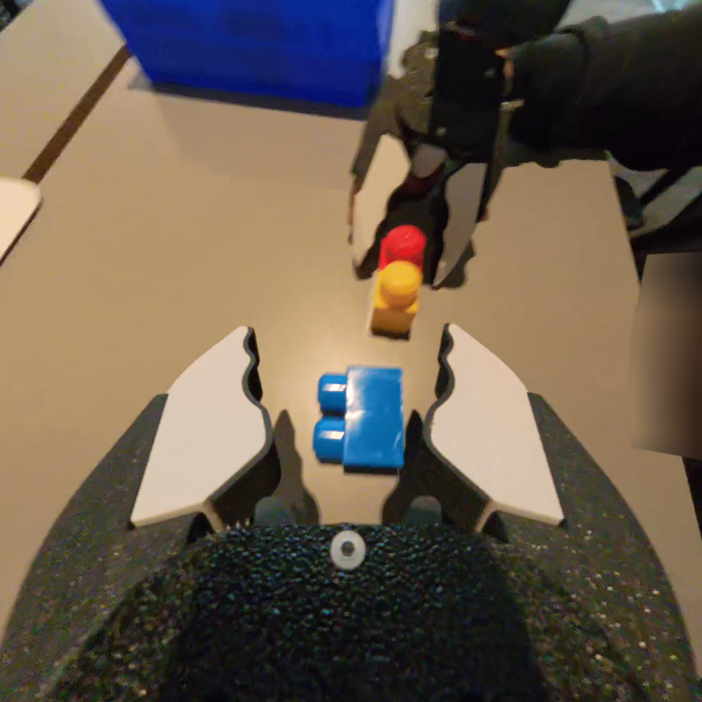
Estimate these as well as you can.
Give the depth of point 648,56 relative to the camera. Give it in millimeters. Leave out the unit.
257

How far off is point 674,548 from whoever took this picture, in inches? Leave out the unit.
7.7

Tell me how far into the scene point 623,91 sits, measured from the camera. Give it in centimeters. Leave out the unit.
27.1

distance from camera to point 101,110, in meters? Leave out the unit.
0.331

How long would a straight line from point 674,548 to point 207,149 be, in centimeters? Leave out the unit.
52.0

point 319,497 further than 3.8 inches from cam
yes

